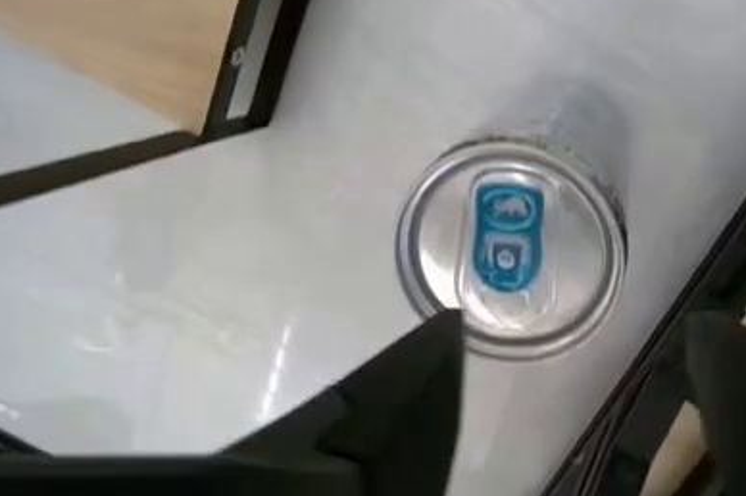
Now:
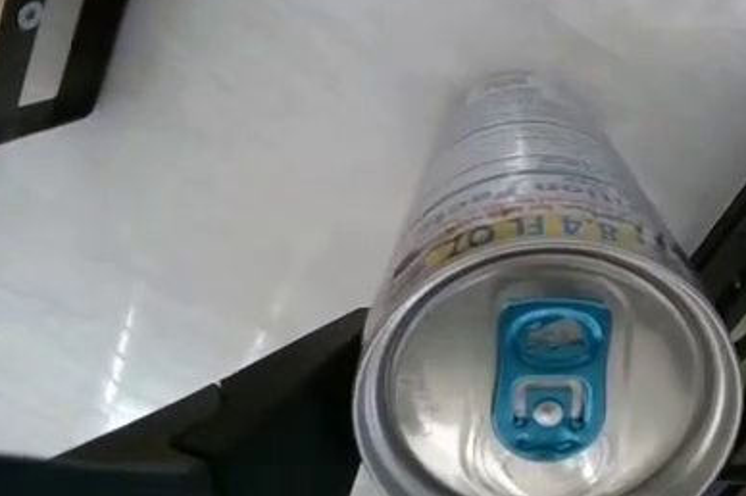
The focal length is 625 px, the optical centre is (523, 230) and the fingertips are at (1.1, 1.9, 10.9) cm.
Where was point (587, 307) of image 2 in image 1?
[528, 191]
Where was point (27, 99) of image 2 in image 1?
[231, 113]
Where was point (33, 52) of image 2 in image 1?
[237, 81]
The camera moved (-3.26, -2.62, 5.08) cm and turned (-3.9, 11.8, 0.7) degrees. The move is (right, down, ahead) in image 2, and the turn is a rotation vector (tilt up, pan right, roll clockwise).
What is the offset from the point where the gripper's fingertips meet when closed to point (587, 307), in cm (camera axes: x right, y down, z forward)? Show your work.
Match in image 1: (528, 191)
Lens distortion: small
With the camera's turn undone = (528, 191) rotated by (3.9, -11.8, -0.7) degrees = (396, 147)
Shift in x = 396 - 587 = -191 px
Pixels from centre = 396 - 523 = -127 px
Depth = (focal length × move right - pixels from centre × move ahead) / shift = (625 × (-3.26) - (-127) × 5.08) / (-191) = (-2037.5 - (-645.16)) / (-191) = -1392.34 / (-191) = 7.3 cm
Right of the camera = (x - centre x) × depth / focal length = (587 - 523) × 7.3 / 625 = 0.7 cm
Down from the camera = (y - centre y) × depth / focal length = (307 - 230) × 7.3 / 625 = 0.9 cm
From the fingertips = (right, down, depth) - fingertips = (0.7, 0.9, 7.3) - (1.1, 1.9, 10.9) = (-0.4, -1.0, -3.6) cm
Between the fingers? no
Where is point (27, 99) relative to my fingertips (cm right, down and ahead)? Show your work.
Match in image 1: (231, 113)
Lens distortion: small
With the camera's turn undone = (231, 113) rotated by (3.9, -11.8, -0.7) degrees = (46, 54)
Shift in y = 54 - 99 = -45 px
Pixels from centre = 54 - 230 = -176 px
Depth = (focal length × move down - pixels from centre × move ahead) / shift = (625 × (-2.62) - (-176) × 5.08) / (-45) = (-1637.5 - (-894.08)) / (-45) = -743.42 / (-45) = 16.5 cm
Right of the camera ≈ -13.3 cm
Down from the camera ≈ -3.6 cm
From the fingertips = (right, down, depth) - fingertips = (-13.3, -3.6, 16.5) - (1.1, 1.9, 10.9) = (-14.4, -5.5, 5.6) cm
Between the fingers? no
